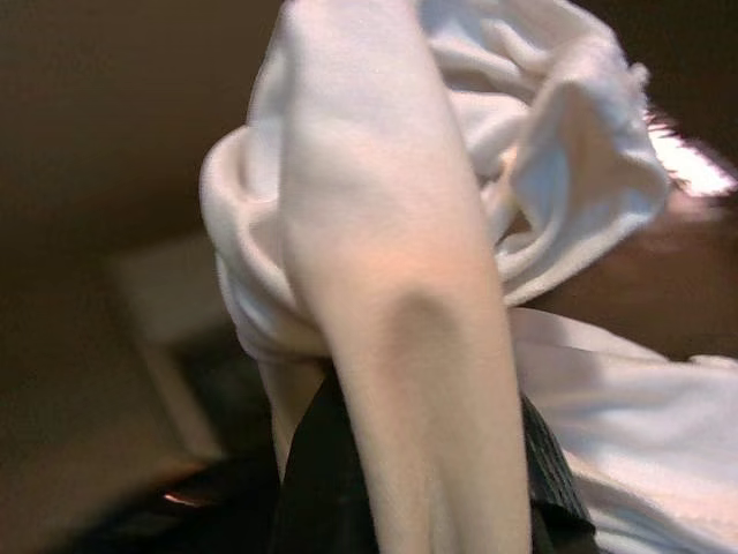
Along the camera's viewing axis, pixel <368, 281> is 61mm out.
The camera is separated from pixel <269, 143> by 98mm.
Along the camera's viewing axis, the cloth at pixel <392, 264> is 60mm out.
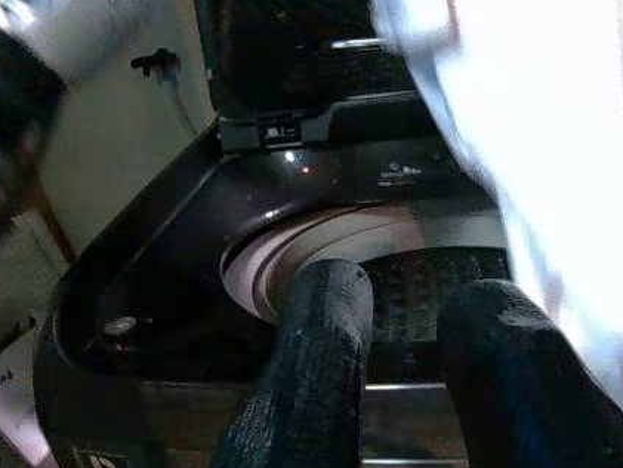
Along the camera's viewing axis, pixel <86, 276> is 494mm out.
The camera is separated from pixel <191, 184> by 725mm.
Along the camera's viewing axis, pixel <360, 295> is 94mm out.
